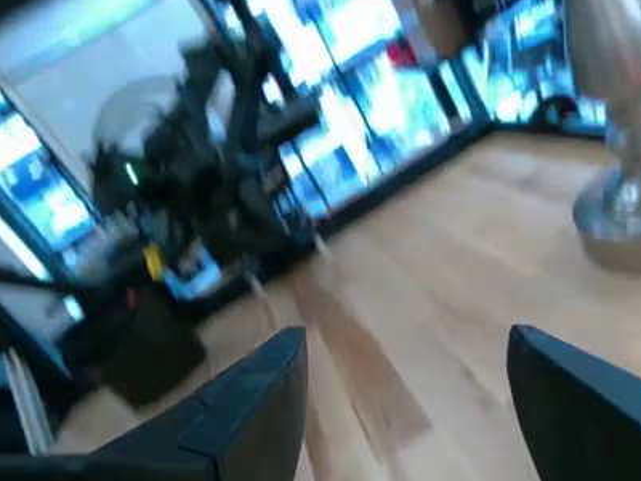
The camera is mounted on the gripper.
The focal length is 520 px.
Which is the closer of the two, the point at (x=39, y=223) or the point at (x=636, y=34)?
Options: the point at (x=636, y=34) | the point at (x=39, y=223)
the point at (x=636, y=34)
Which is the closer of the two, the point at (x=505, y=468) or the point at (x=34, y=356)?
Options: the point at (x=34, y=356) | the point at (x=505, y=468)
the point at (x=505, y=468)
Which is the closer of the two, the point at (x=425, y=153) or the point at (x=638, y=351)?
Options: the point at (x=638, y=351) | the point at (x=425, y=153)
the point at (x=638, y=351)
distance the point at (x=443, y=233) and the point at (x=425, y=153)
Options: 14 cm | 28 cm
28 cm
